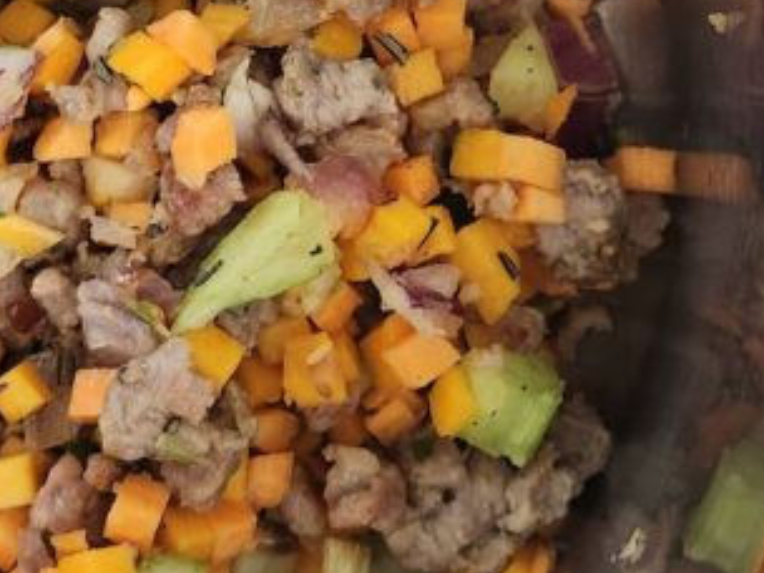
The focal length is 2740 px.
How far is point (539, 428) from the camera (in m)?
0.407
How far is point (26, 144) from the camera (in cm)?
42.0
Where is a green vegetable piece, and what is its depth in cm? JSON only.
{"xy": [262, 257], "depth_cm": 40.2}
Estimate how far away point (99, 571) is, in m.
0.400
